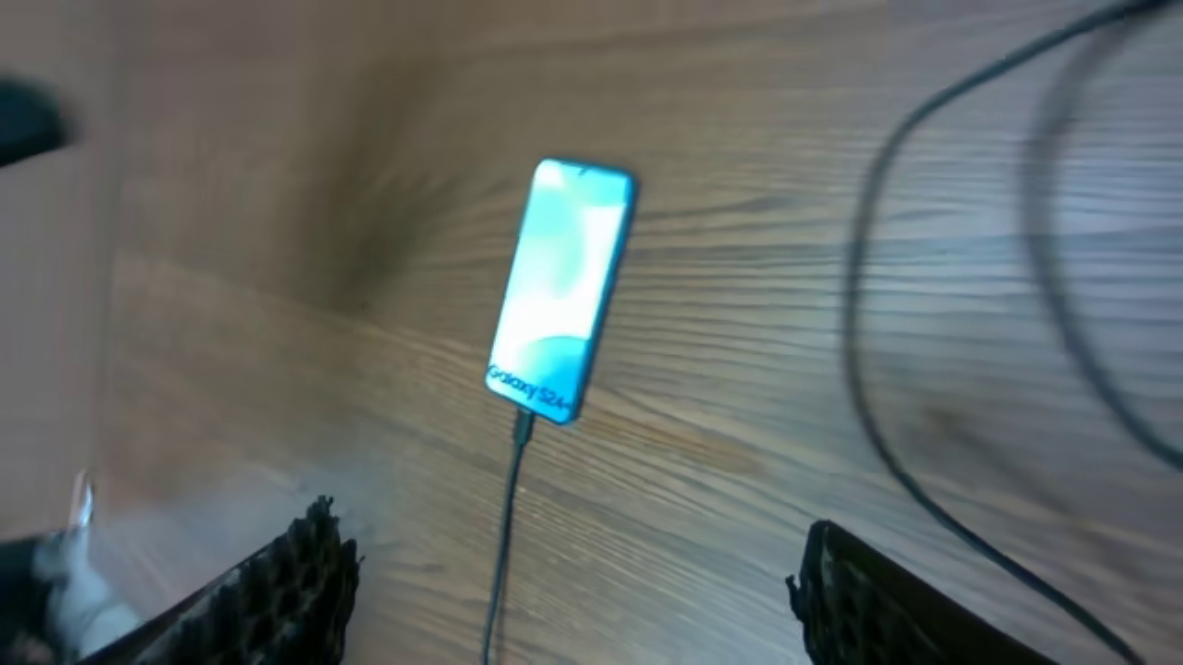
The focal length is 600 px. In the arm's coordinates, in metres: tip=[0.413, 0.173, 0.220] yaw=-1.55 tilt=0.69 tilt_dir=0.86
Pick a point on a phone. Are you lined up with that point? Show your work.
Phone: pixel (573, 233)
Spot straight below the gripper: (837, 405)
Offset right in the image ≈ -0.151 m
Offset up in the image ≈ 0.097 m
Image right, in the arm's axes = (cos(yaw), sin(yaw)) = (cos(-1.55), sin(-1.55)) = (0.021, -1.000)
Image up, in the arm's axes = (-sin(yaw), cos(yaw)) = (1.000, 0.021)
Move = offset right · image right + offset up · image up = -0.151 · (0.021, -1.000) + 0.097 · (1.000, 0.021) = (0.094, 0.153) m
Goal = tip + move = (0.413, 0.173) + (0.094, 0.153) = (0.507, 0.326) m
Distance to move = √(0.094² + 0.153²) = 0.180 m
Lined up (within 0.02 m)? 0.180 ≥ 0.02, so no
